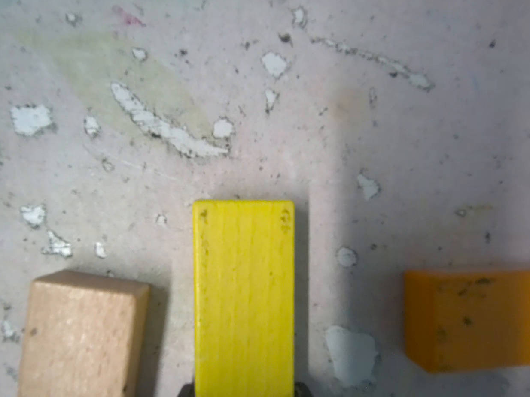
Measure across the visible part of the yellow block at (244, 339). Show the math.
Real span ≈ 2.7 cm
Endpoints: (195, 339), (293, 339)
Span in the image = 293 - 195 = 98 px
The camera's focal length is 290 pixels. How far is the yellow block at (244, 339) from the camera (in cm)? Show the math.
Depth = focal length × real span / span in the image = 290 × 2.7 / 98 = 8.0 cm
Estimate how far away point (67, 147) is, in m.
0.092
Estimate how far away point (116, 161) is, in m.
0.093
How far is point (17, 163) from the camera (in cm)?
9.1
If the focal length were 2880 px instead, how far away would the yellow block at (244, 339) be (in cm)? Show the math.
Depth = focal length × real span / span in the image = 2880 × 2.7 / 98 = 79.3 cm
